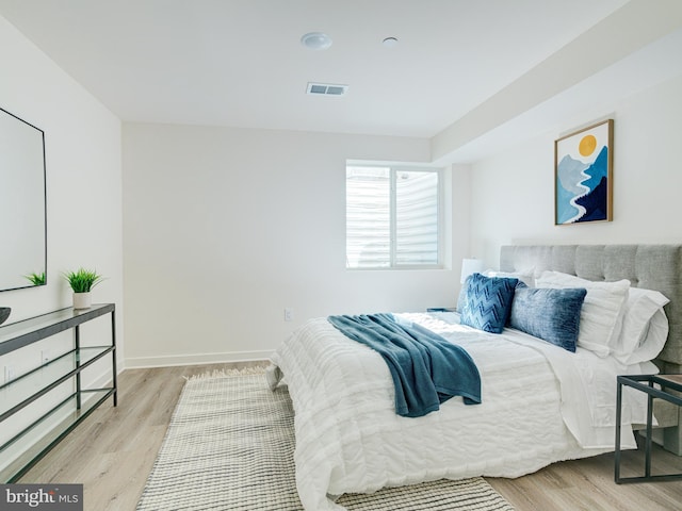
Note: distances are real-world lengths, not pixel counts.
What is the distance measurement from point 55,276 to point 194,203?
1.62m

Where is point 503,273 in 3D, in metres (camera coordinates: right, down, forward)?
(1.44, 0.16, 3.54)

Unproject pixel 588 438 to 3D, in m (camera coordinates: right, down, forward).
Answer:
(1.35, 1.00, 2.17)

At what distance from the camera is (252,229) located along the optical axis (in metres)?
4.30

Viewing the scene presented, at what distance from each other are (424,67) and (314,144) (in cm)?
179

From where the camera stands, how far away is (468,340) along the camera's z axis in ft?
8.38

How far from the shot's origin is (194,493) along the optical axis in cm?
197

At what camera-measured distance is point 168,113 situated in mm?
3799

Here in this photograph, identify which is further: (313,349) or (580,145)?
(580,145)

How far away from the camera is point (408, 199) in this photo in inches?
195

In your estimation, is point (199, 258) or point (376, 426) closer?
point (376, 426)

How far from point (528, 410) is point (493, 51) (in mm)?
2256

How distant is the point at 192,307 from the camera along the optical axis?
419 cm

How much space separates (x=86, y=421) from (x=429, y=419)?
2425 mm

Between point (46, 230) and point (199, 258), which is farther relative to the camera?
point (199, 258)

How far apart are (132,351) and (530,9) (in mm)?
4383

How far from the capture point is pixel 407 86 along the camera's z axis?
3.24 meters

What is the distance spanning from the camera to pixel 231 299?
426cm

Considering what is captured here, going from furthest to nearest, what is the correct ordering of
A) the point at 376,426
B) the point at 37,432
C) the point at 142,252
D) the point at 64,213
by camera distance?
the point at 142,252
the point at 64,213
the point at 37,432
the point at 376,426

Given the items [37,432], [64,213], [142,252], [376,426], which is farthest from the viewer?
[142,252]

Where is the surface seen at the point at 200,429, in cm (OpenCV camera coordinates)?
(-93, 116, 265)

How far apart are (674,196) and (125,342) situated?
4.72m

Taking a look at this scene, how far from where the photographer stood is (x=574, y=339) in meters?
2.43
